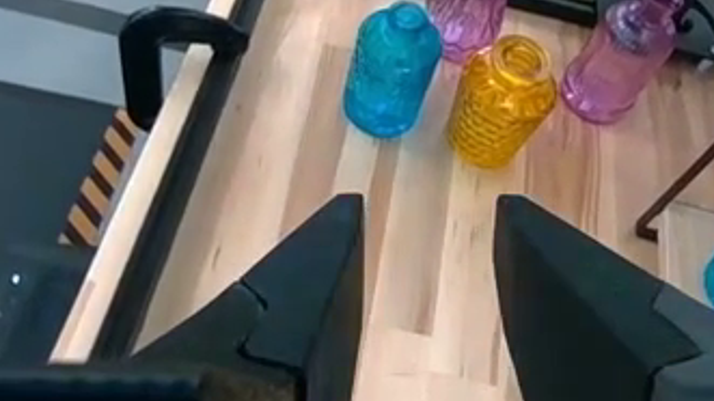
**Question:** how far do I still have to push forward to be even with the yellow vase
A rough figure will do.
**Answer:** 0.37 m

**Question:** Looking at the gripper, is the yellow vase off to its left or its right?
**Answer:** right

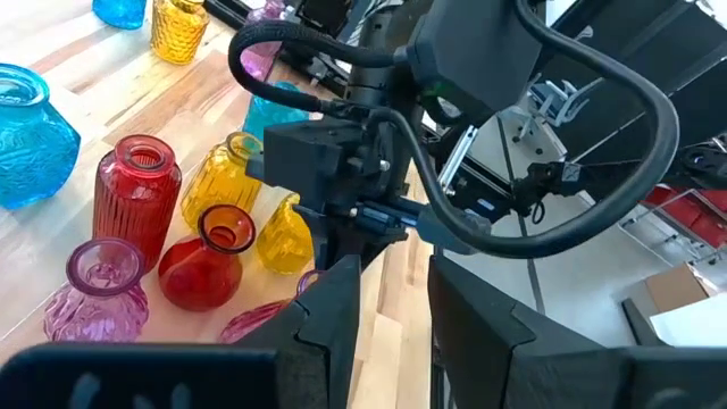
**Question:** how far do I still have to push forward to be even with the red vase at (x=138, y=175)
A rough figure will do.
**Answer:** 0.14 m

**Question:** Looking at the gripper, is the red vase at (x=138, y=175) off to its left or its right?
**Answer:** left

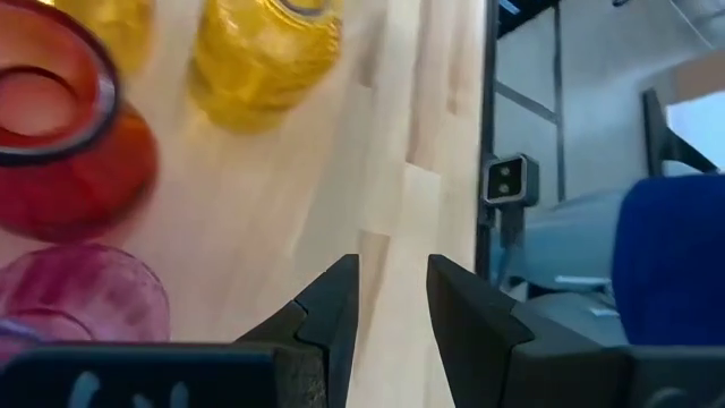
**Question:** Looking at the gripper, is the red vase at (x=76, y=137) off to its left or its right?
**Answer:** left

